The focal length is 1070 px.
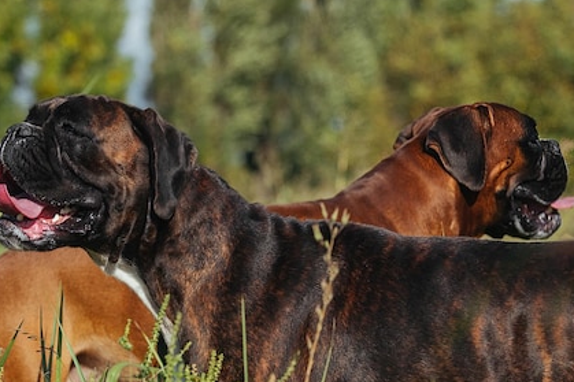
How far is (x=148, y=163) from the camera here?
3.94m

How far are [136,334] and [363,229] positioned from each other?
5.24 ft

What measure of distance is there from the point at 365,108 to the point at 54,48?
10830 mm

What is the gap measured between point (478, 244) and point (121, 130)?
137 centimetres

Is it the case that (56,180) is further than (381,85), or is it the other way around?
(381,85)

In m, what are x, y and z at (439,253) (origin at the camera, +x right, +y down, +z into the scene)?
(0.54, 0.22, 3.79)

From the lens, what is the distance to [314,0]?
41.3 metres

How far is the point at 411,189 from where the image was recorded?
5.46m

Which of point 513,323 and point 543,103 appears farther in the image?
point 543,103

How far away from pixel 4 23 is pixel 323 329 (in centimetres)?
3338

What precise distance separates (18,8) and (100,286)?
3236 cm

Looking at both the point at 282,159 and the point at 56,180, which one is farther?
the point at 282,159

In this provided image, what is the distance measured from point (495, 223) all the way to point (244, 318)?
2.29 m

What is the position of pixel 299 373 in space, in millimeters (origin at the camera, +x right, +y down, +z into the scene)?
(42, 622, 3647)

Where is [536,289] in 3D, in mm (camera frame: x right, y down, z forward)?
(821, 325, 3490)

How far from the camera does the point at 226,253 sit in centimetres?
385

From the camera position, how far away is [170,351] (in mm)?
3508

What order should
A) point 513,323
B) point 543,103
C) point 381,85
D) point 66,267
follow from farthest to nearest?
point 381,85 > point 543,103 > point 66,267 > point 513,323

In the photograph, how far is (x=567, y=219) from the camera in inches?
293

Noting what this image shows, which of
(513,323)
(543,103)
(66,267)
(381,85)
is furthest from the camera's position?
(381,85)

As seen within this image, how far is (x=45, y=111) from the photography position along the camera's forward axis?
4.14m

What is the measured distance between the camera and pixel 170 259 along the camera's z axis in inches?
153

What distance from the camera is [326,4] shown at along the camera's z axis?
134 feet
